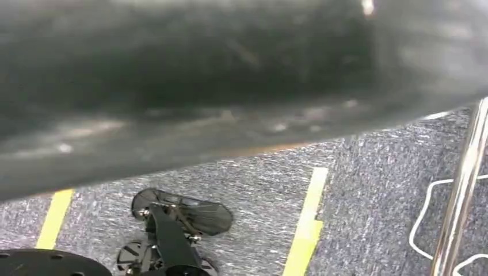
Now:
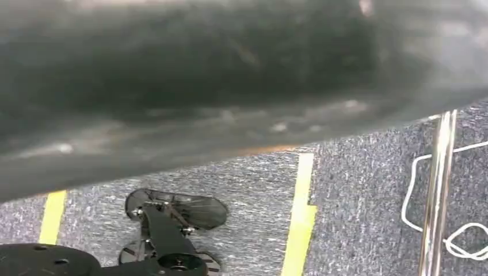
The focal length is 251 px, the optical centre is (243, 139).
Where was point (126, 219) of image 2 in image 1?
[130, 218]
